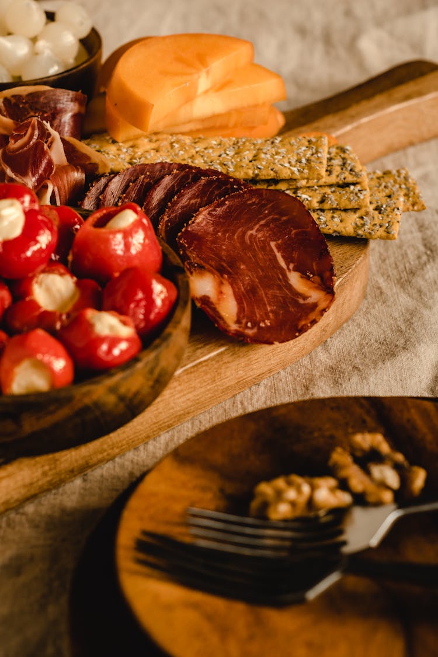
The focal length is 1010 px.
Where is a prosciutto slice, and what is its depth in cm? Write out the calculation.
Position in the image: (258, 266)
Endpoints: (207, 206), (310, 326)
Size in the image = √((310 − 207)² + (326 − 206)²) = 158 px
True size ≈ 5.8 cm
Depth = focal length × true size / size in the image = 1010 × 5.8 / 158 = 37.1 cm
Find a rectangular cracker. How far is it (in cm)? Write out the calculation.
Position in the image: (223, 153)
Endpoints: (85, 142), (326, 159)
Size in the image = √((326 − 85)² + (159 − 142)²) = 242 px
True size ≈ 10.3 cm
Depth = focal length × true size / size in the image = 1010 × 10.3 / 242 = 43.0 cm
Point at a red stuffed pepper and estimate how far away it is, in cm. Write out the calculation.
Position in the image: (50, 299)
Endpoints: (5, 315), (97, 283)
Size in the image = √((97 − 5)² + (315 − 283)²) = 97 px
True size ≈ 3.0 cm
Depth = focal length × true size / size in the image = 1010 × 3.0 / 97 = 31.2 cm
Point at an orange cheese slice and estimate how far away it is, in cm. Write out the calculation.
Position in the image: (206, 104)
Endpoints: (107, 129), (284, 84)
Size in the image = √((284 − 107)² + (129 − 84)²) = 183 px
True size ≈ 8.5 cm
Depth = focal length × true size / size in the image = 1010 × 8.5 / 183 = 46.9 cm
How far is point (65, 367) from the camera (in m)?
0.29
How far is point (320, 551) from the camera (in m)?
0.29
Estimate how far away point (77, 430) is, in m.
0.30
